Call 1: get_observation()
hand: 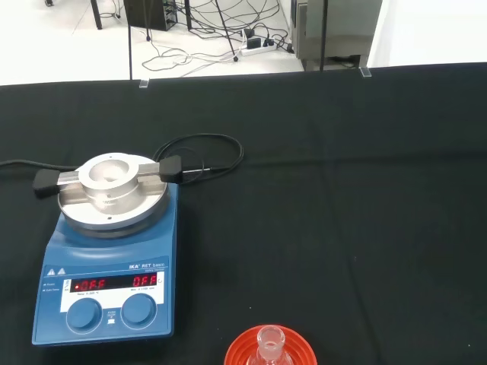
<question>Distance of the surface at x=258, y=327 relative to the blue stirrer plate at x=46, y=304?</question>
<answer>Roughly 24.5 cm.</answer>
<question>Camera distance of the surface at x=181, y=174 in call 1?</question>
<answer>Estimated at 61.2 cm.</answer>
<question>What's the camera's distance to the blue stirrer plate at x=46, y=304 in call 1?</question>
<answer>Maybe 53.7 cm.</answer>
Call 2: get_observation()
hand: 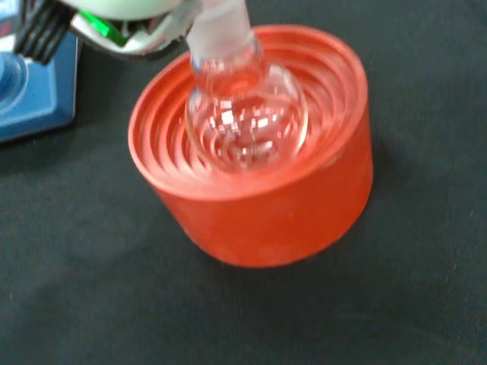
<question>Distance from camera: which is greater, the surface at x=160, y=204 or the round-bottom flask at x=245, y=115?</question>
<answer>The surface at x=160, y=204.</answer>
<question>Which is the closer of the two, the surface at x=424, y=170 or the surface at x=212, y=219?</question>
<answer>Should be the surface at x=212, y=219.</answer>
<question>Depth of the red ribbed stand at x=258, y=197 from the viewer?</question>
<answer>Close to 15.2 cm.</answer>
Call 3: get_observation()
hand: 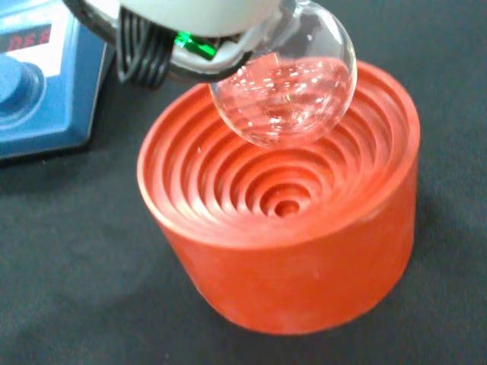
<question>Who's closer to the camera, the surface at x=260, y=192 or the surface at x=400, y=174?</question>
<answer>Looks like the surface at x=400, y=174.</answer>
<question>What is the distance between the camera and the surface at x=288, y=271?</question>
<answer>Roughly 13.4 cm from the viewpoint.</answer>
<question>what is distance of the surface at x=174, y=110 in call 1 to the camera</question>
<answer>Close to 93.3 cm.</answer>
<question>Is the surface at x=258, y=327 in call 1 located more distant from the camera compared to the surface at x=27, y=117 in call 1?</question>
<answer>No</answer>
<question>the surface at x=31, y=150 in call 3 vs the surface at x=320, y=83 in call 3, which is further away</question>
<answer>Probably the surface at x=31, y=150 in call 3.</answer>
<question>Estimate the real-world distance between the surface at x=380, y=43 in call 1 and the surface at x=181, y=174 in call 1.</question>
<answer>My estimate is 174.5 cm.</answer>
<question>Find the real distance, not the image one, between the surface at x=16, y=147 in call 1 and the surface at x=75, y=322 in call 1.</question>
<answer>About 45.1 cm, straight-line.</answer>
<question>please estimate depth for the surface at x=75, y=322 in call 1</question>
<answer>It's roughly 52.2 cm from the lens.</answer>
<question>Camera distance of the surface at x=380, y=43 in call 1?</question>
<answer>I'd estimate 209.3 cm.</answer>
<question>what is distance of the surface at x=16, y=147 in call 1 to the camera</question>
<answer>Roughly 84.5 cm from the viewpoint.</answer>
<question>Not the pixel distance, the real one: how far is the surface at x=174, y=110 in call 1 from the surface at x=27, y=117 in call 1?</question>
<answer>It's about 28.4 cm.</answer>
